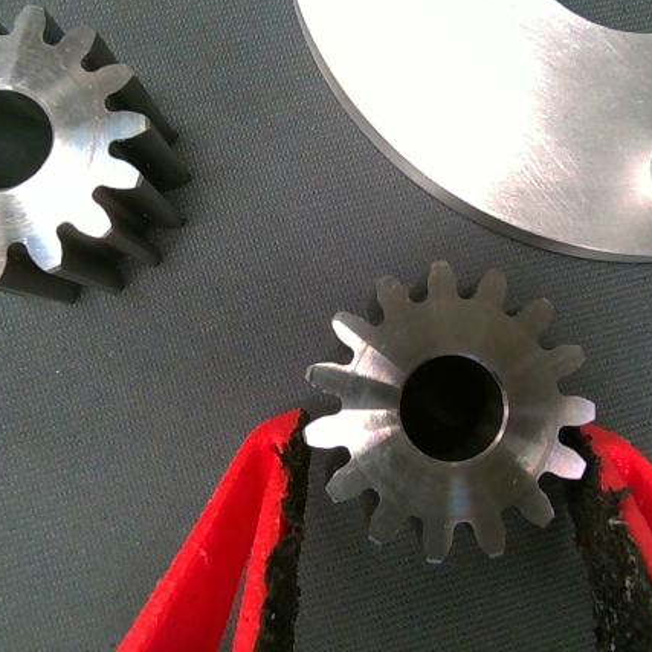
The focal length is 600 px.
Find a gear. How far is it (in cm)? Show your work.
Location: (483, 373)
Edge pixels: (330, 495), (541, 347)
Size in the image = sqrt((541 - 330)^2 + (495 - 347)^2) = 258 px
Physical size: about 3.9 cm
Distance from the camera = focal length * physical size / size in the image = 600 * 3.9 / 258 = 9.1 cm
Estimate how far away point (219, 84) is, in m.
0.112
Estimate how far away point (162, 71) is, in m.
0.111
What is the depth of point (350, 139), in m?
0.112
